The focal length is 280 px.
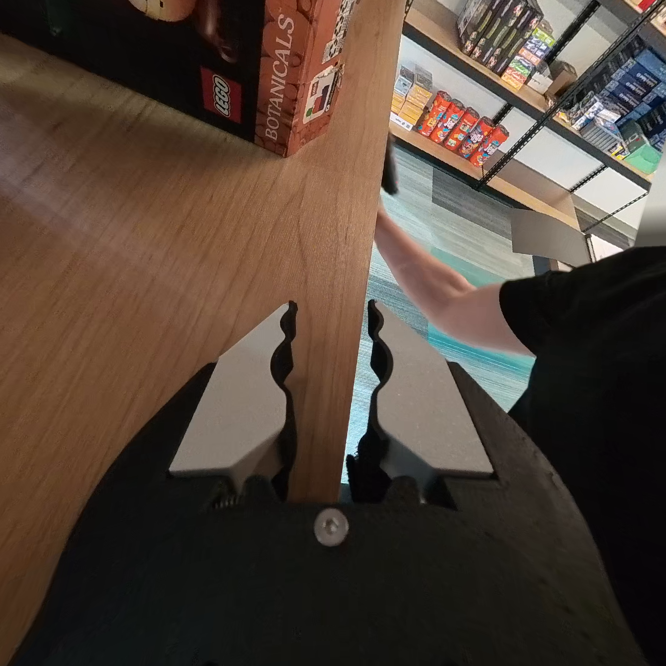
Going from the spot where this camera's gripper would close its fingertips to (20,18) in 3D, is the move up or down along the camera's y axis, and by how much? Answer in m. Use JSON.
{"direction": "up", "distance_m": 0.167}

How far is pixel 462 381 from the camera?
0.09m

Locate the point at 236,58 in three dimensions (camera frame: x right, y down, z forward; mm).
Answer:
(-57, -161, 164)

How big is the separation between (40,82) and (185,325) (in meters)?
0.18

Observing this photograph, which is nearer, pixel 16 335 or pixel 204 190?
pixel 16 335

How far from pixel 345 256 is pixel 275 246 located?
50mm

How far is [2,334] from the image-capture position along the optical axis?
120mm

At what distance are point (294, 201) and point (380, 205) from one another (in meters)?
0.30

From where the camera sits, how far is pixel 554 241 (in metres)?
1.31

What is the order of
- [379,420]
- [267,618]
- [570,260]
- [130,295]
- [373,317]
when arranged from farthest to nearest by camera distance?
[570,260], [130,295], [373,317], [379,420], [267,618]

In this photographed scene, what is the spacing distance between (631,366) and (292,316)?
217mm

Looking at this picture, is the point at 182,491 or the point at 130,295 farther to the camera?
the point at 130,295

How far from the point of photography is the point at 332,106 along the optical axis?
0.22 meters

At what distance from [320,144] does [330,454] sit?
0.782ft

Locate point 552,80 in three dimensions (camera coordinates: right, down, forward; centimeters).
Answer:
(156.8, -180.6, 200.0)

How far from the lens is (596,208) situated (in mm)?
3171

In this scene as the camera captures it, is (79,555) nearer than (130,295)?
Yes

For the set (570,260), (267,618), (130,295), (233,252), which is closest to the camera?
(267,618)

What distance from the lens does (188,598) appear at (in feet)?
0.14

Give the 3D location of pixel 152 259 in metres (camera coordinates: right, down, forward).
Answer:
(-0.099, -0.040, 0.153)

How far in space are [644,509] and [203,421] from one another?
218mm

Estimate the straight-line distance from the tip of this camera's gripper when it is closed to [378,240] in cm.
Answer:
31.6

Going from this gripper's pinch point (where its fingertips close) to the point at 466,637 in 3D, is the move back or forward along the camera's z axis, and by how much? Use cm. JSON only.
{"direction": "back", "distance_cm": 11.4}

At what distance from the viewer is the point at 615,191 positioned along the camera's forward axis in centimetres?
296.2

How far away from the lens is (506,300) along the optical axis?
1.040 ft

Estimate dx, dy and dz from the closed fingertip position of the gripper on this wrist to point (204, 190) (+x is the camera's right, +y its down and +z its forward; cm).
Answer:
(-8.3, -7.6, 2.9)

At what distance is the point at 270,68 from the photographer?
0.17 m
